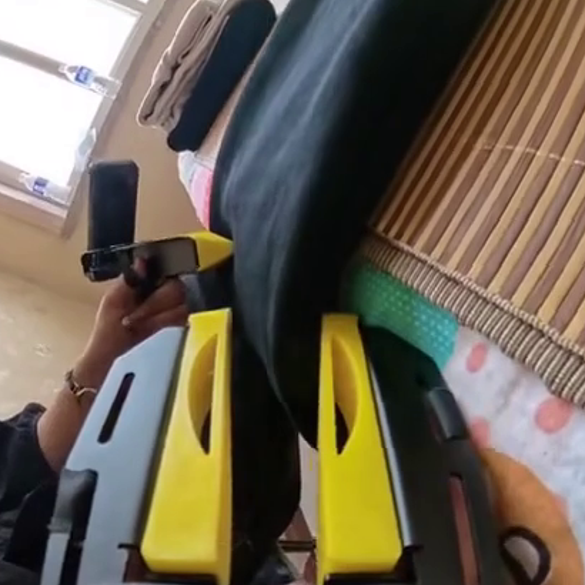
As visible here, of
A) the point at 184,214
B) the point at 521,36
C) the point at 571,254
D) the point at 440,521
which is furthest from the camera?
the point at 184,214

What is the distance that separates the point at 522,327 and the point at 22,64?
2.291 m

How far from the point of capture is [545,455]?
0.088 metres

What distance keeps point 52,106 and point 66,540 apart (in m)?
2.173

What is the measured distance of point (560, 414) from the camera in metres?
0.088

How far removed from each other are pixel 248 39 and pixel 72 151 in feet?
4.578

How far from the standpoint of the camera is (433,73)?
16.9 cm

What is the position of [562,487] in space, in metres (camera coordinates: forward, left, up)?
(0.081, -0.069, -0.047)

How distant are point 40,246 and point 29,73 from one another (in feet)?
2.898

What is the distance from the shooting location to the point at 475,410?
11.2 centimetres

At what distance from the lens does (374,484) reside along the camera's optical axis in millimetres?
69

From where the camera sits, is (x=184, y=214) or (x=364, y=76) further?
(x=184, y=214)

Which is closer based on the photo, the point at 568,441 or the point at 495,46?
the point at 568,441

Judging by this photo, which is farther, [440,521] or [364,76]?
[364,76]

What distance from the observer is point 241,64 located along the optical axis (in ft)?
2.611

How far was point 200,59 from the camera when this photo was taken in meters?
0.790

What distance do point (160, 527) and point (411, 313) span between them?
0.370 ft

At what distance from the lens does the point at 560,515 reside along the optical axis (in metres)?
0.079

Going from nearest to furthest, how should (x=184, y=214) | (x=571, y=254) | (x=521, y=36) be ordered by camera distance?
(x=571, y=254), (x=521, y=36), (x=184, y=214)

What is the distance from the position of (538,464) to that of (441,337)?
0.171 feet

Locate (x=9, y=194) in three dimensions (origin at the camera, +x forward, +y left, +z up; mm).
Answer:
(1608, 1353, 501)

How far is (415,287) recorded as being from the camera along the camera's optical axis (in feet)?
0.471

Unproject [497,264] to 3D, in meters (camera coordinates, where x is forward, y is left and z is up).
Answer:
(0.119, -0.065, 0.010)
